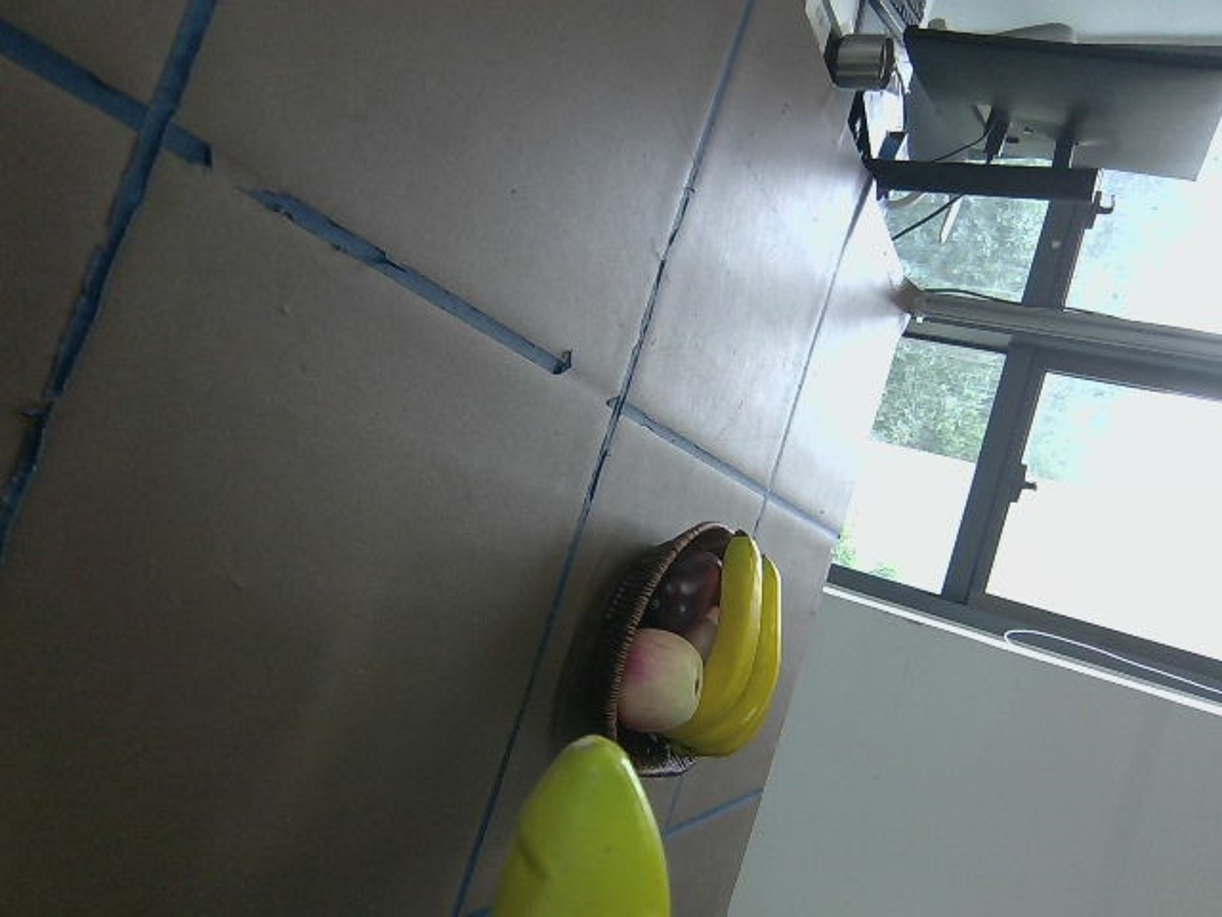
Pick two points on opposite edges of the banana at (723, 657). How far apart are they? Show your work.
Real span ≈ 16.6 cm
Edges: (698, 739), (757, 549)
Span in pixels = sqrt((757 - 698)^2 + (739 - 549)^2) = 199 px
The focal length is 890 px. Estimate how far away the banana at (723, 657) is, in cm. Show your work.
Depth = focal length * real span / span in pixels = 890 * 16.6 / 199 = 74.2 cm
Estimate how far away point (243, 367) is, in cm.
35.3
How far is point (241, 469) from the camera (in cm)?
36.4
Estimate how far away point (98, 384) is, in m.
0.303
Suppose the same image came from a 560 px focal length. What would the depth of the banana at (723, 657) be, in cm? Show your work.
Depth = focal length * real span / span in pixels = 560 * 16.6 / 199 = 46.7 cm
